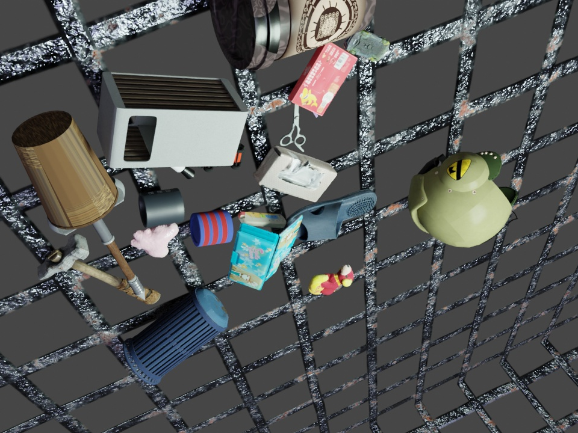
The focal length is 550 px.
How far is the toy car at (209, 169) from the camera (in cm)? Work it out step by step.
Opposite edges: (205, 171), (244, 146)
Actual size ≈ 9.3 cm
Size in the image = √((244 − 205)² + (171 − 146)²) = 46 px
Distance = focal length × actual size / size in the image = 550 × 9.3 / 46 = 111.2 cm
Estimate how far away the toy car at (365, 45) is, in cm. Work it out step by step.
Opposite edges: (349, 38), (386, 53)
Actual size ≈ 7.7 cm
Size in the image = √((386 − 349)² + (53 − 38)²) = 40 px
Distance = focal length × actual size / size in the image = 550 × 7.7 / 40 = 105.9 cm
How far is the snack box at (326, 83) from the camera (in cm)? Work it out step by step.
Opposite edges: (341, 47), (304, 108)
Actual size ≈ 13.9 cm
Size in the image = √((341 − 304)² + (108 − 47)²) = 71 px
Distance = focal length × actual size / size in the image = 550 × 13.9 / 71 = 107.7 cm
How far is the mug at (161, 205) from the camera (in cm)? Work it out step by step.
Opposite edges: (139, 212), (184, 204)
Actual size ≈ 9.3 cm
Size in the image = √((184 − 139)² + (212 − 204)²) = 46 px
Distance = focal length × actual size / size in the image = 550 × 9.3 / 46 = 111.2 cm
